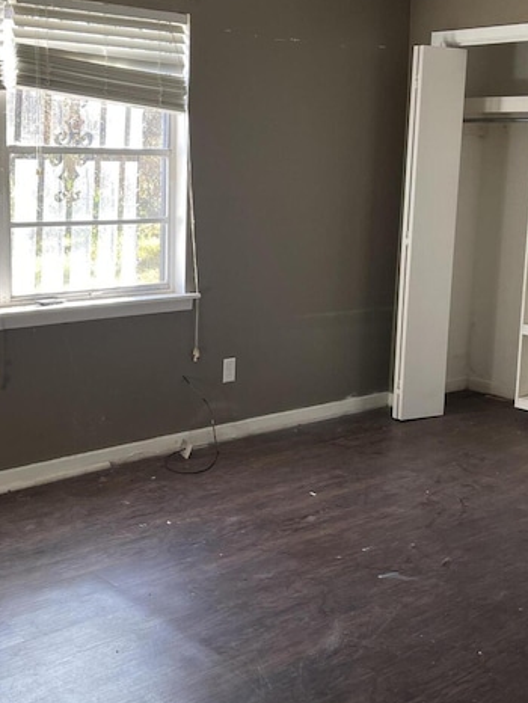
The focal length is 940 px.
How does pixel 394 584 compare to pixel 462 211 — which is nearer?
pixel 394 584

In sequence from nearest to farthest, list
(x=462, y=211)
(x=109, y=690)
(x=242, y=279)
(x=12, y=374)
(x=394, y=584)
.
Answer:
(x=109, y=690) → (x=394, y=584) → (x=12, y=374) → (x=242, y=279) → (x=462, y=211)

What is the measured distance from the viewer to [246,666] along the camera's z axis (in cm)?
279

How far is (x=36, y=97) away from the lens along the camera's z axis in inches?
154

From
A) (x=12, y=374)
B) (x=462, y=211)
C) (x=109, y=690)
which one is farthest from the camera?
(x=462, y=211)

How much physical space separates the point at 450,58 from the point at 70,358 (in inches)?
103

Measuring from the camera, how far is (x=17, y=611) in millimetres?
3033

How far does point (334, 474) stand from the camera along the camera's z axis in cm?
443

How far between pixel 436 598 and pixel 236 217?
219 centimetres

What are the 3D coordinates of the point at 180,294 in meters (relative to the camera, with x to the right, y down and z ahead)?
(-0.41, -0.27, 4.52)

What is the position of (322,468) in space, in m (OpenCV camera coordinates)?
(0.27, 0.55, 4.51)

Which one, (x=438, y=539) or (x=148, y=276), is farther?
(x=148, y=276)

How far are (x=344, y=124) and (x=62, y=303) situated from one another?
6.33ft

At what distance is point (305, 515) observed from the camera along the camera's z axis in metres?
3.94

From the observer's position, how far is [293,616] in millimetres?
3093

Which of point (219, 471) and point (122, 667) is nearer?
point (122, 667)

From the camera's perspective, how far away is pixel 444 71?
502cm

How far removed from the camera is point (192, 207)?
446cm

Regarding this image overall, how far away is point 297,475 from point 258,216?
1.33m

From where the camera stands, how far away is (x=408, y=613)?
124 inches

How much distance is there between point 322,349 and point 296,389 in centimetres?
28

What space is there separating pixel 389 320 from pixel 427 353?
0.35m

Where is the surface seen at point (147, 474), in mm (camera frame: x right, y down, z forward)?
(-535, 559, 4300)
